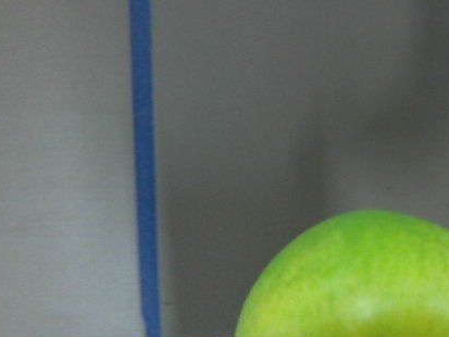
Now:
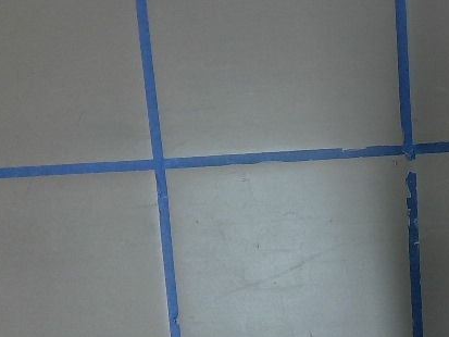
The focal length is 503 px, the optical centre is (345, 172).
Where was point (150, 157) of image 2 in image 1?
out of view
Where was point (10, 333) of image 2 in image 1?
out of view
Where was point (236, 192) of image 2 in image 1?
out of view
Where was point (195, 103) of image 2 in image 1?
out of view
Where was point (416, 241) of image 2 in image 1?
out of view
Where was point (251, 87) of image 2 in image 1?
out of view
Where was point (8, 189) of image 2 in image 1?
out of view
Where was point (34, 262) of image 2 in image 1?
out of view
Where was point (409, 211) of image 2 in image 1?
out of view
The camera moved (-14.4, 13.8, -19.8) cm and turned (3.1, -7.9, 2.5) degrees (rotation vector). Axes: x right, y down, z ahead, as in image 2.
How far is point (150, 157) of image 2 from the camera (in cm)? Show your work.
Same point in image 1: out of view, so can't triangulate
Estimated depth ≈ 47.8 cm
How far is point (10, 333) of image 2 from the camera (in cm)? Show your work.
Same point in image 1: out of view, so can't triangulate
Estimated depth ≈ 50.1 cm
